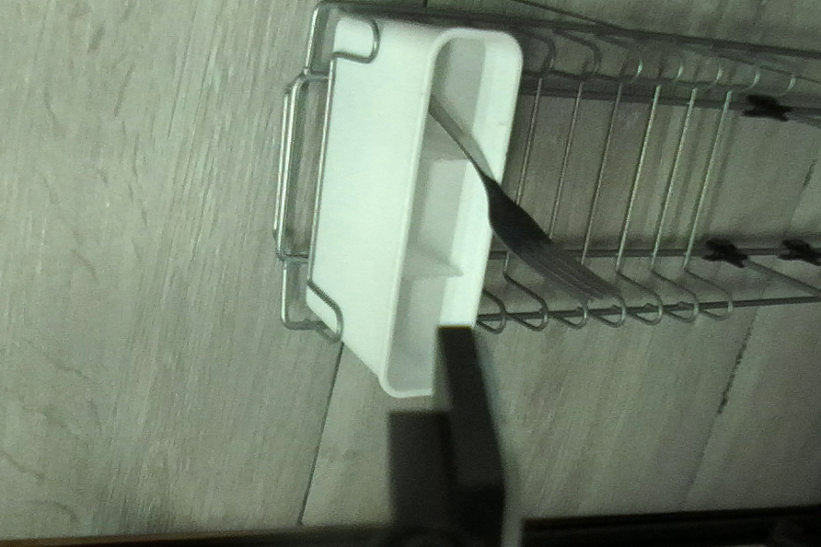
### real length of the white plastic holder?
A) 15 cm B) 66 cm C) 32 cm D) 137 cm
A

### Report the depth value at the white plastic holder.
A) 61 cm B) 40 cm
B

